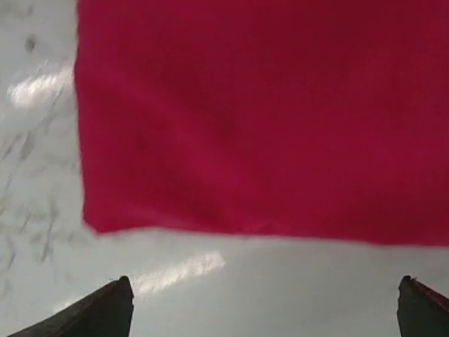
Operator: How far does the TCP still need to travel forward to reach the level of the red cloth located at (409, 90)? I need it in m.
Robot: 0.088 metres
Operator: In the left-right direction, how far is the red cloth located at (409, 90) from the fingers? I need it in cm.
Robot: 6.1 centimetres right
